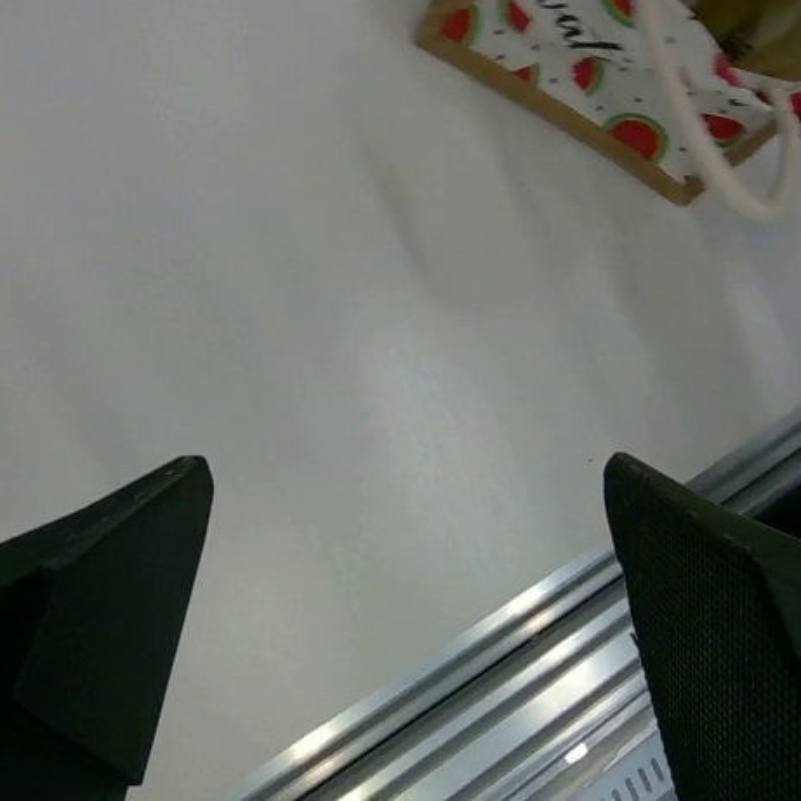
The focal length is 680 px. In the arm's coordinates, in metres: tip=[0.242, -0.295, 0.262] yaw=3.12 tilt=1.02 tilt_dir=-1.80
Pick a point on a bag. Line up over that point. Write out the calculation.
Bag: at (555, 37)
Where the gripper would land: (268, 466)
Offset right in the picture ≈ 0.145 m
Offset up in the picture ≈ 0.238 m
Picture right, in the arm's axes = (cos(yaw), sin(yaw)) = (cos(3.12), sin(3.12)) = (-1.000, 0.022)
Picture up, in the arm's axes = (-sin(yaw), cos(yaw)) = (-0.022, -1.000)
Move = offset right · picture right + offset up · picture up = 0.145 · (-1.000, 0.022) + 0.238 · (-0.022, -1.000) = (-0.150, -0.235) m
New position = tip + move = (0.242, -0.295) + (-0.150, -0.235) = (0.092, -0.530) m
Length of the move = √((-0.150)² + (-0.235)²) = 0.279 m
Lined up to begin with (within 0.02 m)? 0.279 ≥ 0.02, so no
